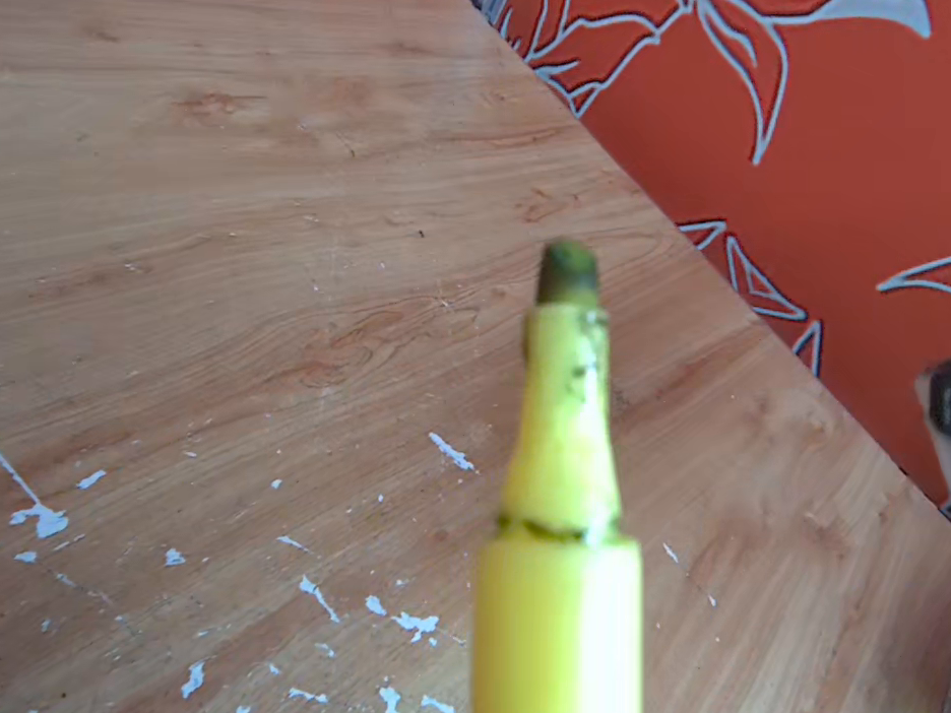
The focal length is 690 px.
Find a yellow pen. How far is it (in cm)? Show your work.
Position in the image: (555, 646)
Edge pixels: (474, 631), (642, 632)
Size in pixels = √((642 - 474)² + (632 - 631)²) = 168 px
Physical size ≈ 1.4 cm
Distance from the camera = focal length · physical size / size in pixels = 690 · 1.4 / 168 = 5.7 cm
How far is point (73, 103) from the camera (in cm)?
37.1
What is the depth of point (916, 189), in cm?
59.7
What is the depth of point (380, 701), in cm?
26.9
